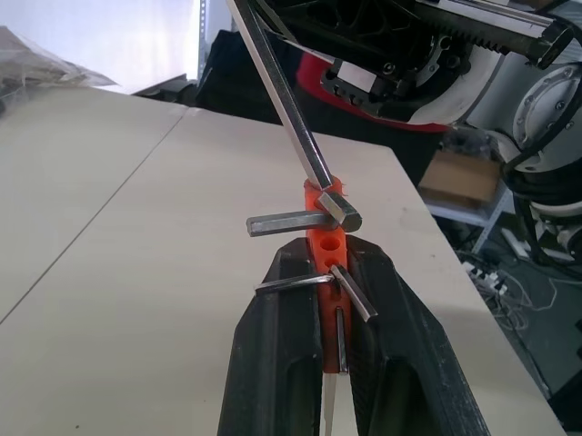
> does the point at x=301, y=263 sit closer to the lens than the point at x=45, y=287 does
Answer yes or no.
Yes
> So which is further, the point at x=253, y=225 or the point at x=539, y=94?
point at x=539, y=94
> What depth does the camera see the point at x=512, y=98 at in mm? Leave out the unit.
196
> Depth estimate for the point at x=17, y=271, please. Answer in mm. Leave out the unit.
262
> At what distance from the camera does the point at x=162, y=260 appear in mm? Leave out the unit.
304
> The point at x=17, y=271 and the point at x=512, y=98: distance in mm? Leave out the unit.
348
